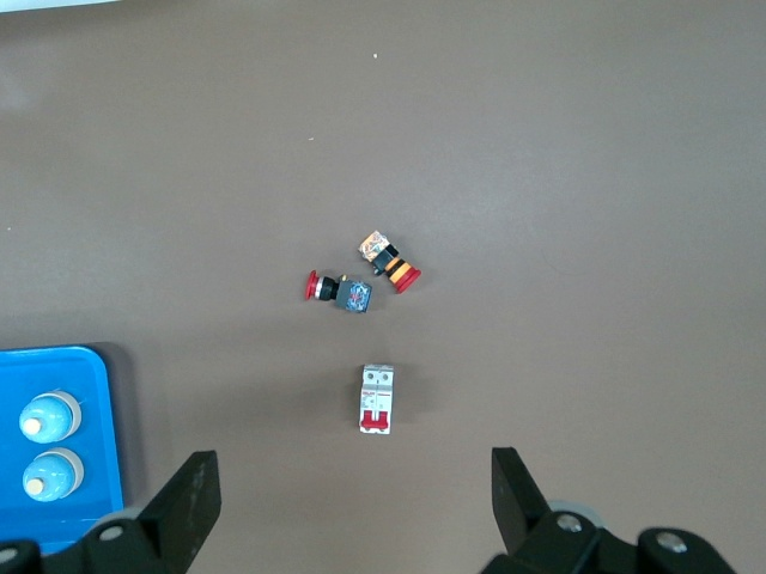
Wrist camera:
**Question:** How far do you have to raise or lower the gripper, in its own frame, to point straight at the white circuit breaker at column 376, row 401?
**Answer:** Down: 110 millimeters.

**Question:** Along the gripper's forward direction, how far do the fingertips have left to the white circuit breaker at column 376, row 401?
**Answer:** 355 millimeters.

